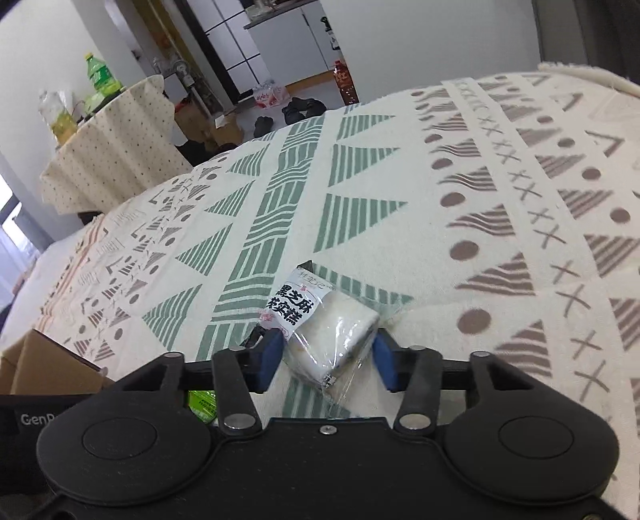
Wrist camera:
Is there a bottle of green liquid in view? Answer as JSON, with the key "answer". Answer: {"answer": "yes"}
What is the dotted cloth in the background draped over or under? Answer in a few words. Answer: under the bottles
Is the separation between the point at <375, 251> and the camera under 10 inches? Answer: yes
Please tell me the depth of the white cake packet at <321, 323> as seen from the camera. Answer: 5.3 inches
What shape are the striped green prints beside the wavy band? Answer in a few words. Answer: triangles
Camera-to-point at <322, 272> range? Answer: 7.9 inches
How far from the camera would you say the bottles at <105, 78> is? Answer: 24.9 inches
